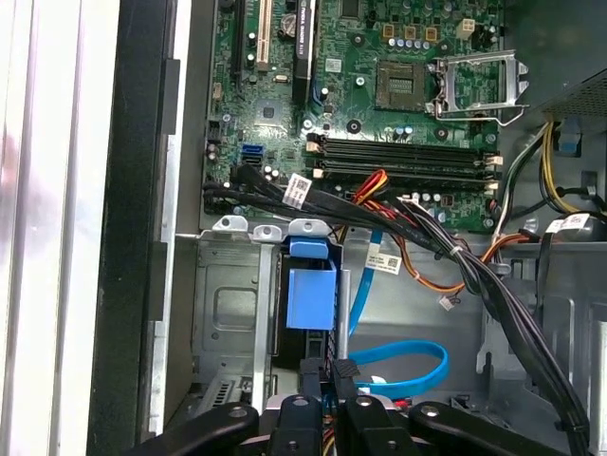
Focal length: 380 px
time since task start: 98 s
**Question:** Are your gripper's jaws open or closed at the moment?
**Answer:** They look closed, or nearly so.

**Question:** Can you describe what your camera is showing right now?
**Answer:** I'm looking down into an open computer case with a green motherboard, bundles of black and coloured cables, a blue cable and a blue plastic part near my gripper.

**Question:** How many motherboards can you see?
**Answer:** Just one.

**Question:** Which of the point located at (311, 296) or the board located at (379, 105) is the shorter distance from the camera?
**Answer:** point located at (311, 296)

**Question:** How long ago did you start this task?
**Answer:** I started it 98 seconds ago.

